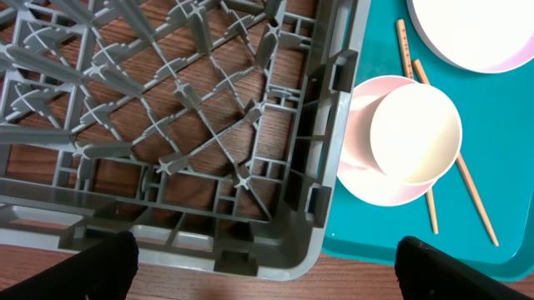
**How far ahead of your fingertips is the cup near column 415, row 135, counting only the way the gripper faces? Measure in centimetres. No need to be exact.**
12 centimetres.

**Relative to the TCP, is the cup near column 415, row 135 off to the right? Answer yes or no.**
Yes.

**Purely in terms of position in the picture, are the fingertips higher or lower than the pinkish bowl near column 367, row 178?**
Lower.

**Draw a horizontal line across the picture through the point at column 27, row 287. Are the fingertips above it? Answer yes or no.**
Yes.

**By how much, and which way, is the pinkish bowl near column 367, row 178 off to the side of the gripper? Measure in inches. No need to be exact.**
4 inches to the right.

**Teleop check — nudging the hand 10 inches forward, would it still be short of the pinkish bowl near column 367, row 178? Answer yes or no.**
No.

